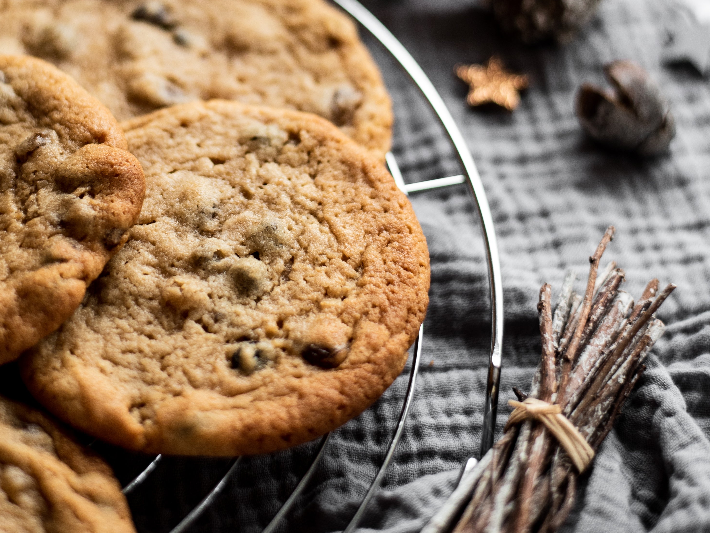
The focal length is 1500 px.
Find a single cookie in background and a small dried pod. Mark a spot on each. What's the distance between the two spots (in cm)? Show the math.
Single cookie in background: pixel (180, 34), depth ≈ 37.1 cm
Small dried pod: pixel (626, 111), depth ≈ 37.8 cm
Difference across the image ≈ 11.4 cm
Depth difference = 37.8 − 37.1 = 0.7 cm
Straight-line distance = √(difference across the image² + depth difference²) = √(11.4² + 0.7²) = 11.4 cm
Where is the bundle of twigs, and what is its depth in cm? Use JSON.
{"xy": [519, 487], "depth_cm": 31.2}
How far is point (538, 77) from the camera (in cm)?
40.3
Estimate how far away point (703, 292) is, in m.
0.358
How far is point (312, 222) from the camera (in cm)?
33.4
